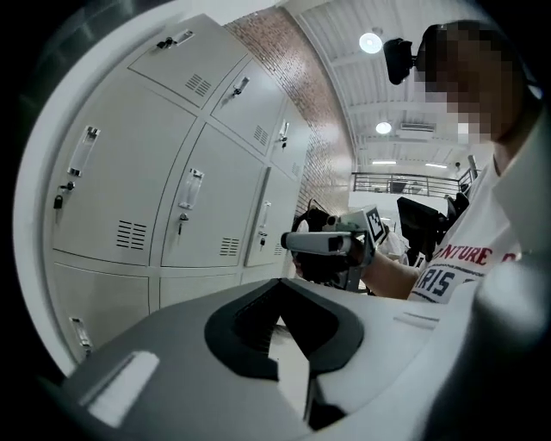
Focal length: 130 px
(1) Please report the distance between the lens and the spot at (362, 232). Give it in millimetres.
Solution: 179 mm
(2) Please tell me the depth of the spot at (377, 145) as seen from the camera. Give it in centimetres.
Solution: 420.2 cm
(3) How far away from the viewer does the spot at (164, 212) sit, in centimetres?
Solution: 26.4 cm
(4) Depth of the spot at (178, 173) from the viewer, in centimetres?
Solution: 27.8 cm
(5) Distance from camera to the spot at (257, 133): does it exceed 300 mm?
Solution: yep
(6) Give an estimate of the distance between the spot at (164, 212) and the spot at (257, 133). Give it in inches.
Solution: 17.0 in
